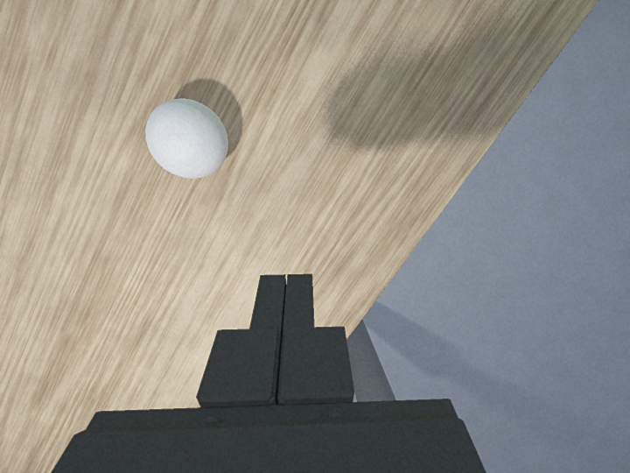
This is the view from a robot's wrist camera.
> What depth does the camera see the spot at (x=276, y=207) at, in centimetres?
30.0 cm
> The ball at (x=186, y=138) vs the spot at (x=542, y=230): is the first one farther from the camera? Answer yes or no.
No
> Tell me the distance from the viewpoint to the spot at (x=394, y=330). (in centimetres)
124.3 cm
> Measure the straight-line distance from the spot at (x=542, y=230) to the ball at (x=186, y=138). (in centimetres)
142.1 cm
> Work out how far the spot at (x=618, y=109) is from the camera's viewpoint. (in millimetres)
1029 mm
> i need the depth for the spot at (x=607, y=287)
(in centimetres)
126.0 cm
